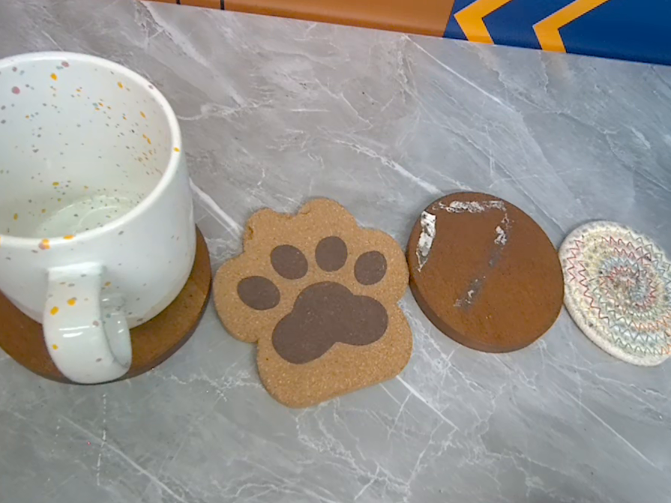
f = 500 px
The brown disc @ x=488, y=286 measures 107 millimeters across.
The physical width of the paw-print comes out to 112 millimeters.
Relative to the camera, the paw-print sits at a depth of 298 millimeters.
The straight-line distance between the brown disc @ x=488, y=286 and the paw-print @ x=308, y=292 is 114 millimeters.
